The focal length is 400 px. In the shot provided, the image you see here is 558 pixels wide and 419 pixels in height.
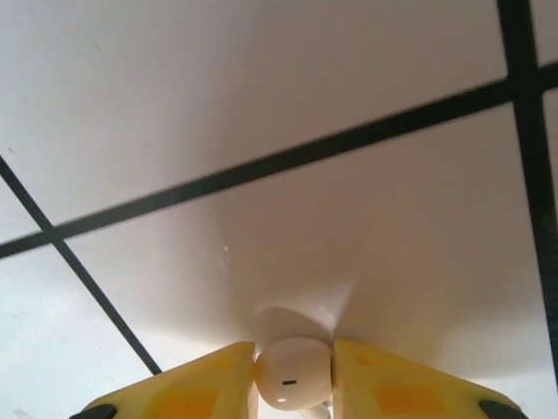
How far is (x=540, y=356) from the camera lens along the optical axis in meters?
0.08

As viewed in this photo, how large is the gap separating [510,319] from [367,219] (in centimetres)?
3.6

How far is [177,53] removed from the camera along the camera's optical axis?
66 mm

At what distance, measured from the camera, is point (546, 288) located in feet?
0.24

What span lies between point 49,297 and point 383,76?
0.10 m

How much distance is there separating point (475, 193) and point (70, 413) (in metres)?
0.15

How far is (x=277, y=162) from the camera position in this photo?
0.07 m

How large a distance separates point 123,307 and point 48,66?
0.06 meters

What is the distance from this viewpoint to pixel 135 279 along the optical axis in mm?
95

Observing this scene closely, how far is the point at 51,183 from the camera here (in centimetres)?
8.6

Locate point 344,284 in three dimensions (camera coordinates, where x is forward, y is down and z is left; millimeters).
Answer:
(82, 16, -14)

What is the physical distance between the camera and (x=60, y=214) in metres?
0.09

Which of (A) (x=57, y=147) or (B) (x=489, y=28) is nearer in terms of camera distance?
(B) (x=489, y=28)

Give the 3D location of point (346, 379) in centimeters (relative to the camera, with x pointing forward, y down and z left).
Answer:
(7.0, 3.1, -1.2)

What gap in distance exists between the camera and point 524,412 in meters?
0.09

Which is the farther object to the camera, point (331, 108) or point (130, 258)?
point (130, 258)

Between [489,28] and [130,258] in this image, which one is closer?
[489,28]

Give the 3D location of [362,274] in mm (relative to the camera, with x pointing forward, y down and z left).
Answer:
(80, 13, -17)

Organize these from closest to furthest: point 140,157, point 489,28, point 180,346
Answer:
point 489,28 < point 140,157 < point 180,346

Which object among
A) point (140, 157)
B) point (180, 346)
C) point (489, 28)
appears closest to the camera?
point (489, 28)

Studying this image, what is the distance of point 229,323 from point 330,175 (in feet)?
0.15

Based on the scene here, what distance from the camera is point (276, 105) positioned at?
6.7cm
